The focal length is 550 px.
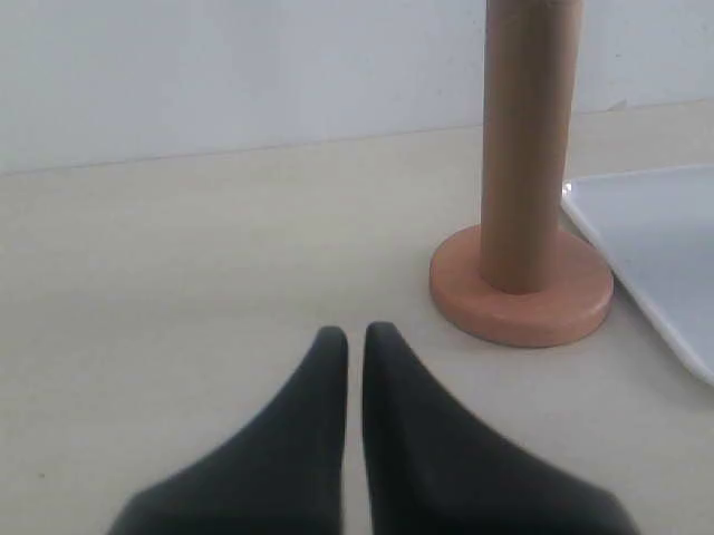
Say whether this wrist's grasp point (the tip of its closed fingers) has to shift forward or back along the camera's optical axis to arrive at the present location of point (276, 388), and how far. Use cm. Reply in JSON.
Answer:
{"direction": "forward", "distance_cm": 23.1}

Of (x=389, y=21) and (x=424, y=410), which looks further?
(x=389, y=21)

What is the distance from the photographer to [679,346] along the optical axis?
1.132 ft

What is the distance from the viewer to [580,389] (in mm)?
328

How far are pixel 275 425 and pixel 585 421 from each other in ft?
0.93

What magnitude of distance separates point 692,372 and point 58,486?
0.37m

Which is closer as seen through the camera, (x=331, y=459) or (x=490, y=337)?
(x=331, y=459)

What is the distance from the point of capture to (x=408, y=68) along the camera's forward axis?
0.63 meters

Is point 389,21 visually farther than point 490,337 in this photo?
Yes

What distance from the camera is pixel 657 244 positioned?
1.437ft

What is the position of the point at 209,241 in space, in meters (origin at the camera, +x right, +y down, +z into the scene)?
(-0.134, -0.001, 0.504)

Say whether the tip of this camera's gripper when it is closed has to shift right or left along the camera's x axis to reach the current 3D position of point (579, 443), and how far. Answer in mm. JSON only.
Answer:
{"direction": "right", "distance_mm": 119}

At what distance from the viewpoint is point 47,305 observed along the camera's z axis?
442 millimetres

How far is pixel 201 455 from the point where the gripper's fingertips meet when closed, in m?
0.23

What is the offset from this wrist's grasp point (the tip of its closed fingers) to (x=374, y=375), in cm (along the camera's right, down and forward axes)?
(0.2, -0.9, -2.3)

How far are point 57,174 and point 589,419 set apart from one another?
24.49 inches

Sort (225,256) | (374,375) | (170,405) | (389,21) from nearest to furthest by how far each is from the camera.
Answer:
(374,375)
(170,405)
(225,256)
(389,21)

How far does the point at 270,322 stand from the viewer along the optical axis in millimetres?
402

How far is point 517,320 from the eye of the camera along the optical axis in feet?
1.16

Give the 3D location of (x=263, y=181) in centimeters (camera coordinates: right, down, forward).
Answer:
(-9.9, -6.7, 59.7)

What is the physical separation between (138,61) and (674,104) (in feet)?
2.06

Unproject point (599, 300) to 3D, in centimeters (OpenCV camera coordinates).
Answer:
(16.1, 3.8, 36.5)

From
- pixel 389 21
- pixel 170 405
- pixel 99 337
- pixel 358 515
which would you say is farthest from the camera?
pixel 389 21

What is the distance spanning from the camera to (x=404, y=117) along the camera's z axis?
662 millimetres

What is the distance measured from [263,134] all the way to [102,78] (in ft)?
0.59

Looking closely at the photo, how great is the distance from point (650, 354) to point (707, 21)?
1.565 ft

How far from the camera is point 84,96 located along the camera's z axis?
0.61m
